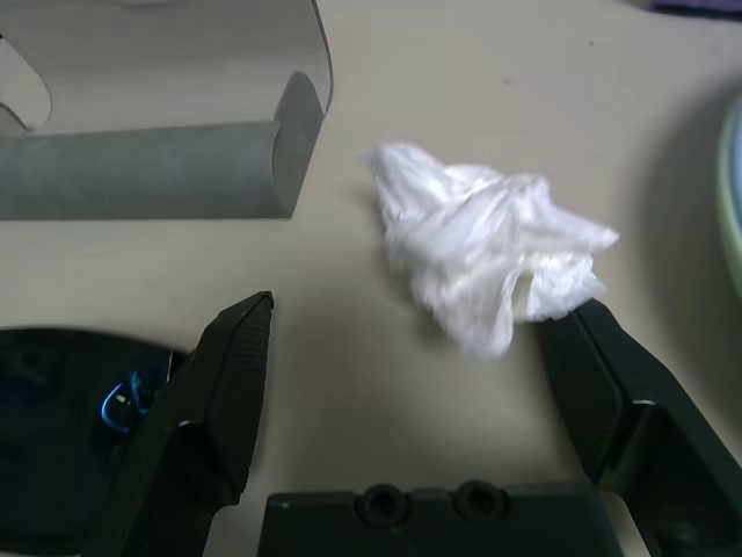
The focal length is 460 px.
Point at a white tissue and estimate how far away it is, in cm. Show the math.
Pixel: (493, 258)
Endpoints: (386, 236), (604, 288)
Size in pixels = sqrt((604 - 386)^2 + (288 - 236)^2) = 224 px
Actual size: about 6.0 cm
Depth = focal length * actual size / size in pixels = 460 * 6.0 / 224 = 12.3 cm
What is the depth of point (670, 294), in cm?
12.5
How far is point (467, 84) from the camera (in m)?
0.191
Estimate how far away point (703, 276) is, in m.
0.126
